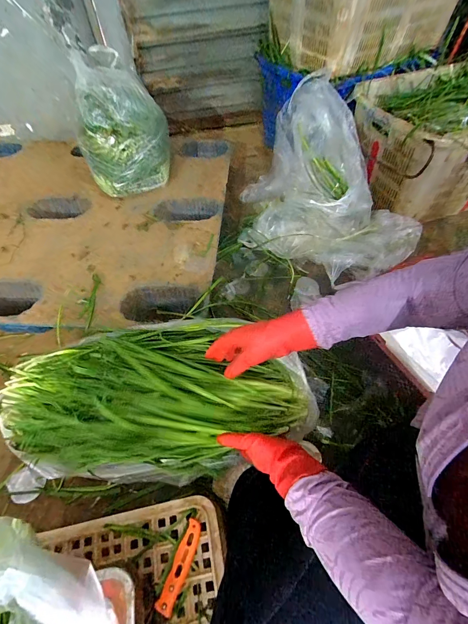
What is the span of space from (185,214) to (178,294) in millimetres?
352

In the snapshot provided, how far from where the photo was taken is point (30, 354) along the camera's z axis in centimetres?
84.9

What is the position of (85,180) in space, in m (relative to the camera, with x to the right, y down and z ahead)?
(-0.548, -0.484, 1.077)

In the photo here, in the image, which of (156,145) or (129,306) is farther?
(156,145)

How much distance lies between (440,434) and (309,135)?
0.936 m

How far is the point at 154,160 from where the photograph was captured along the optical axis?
0.953m

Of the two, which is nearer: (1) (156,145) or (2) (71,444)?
(2) (71,444)

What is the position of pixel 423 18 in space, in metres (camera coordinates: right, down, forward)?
(0.621, -0.961, 0.958)

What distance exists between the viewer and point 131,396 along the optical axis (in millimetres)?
505

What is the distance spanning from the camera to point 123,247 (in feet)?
2.897

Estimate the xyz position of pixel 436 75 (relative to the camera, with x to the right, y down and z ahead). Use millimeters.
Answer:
(728, -852, 1054)

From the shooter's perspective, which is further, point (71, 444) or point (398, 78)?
point (398, 78)

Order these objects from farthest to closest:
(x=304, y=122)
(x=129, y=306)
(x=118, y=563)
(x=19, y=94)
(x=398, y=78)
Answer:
(x=19, y=94), (x=398, y=78), (x=304, y=122), (x=129, y=306), (x=118, y=563)

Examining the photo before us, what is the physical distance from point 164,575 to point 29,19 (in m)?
1.607

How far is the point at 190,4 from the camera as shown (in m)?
1.147

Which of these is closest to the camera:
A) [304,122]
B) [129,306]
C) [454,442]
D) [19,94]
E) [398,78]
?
[454,442]

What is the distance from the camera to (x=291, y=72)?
1.039 m

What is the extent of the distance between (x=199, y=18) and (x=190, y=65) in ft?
0.595

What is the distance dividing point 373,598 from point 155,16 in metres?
1.839

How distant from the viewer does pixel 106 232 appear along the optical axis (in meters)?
0.914

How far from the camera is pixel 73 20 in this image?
40.76 inches

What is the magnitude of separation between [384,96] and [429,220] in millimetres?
461

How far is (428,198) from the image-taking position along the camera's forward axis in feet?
3.150
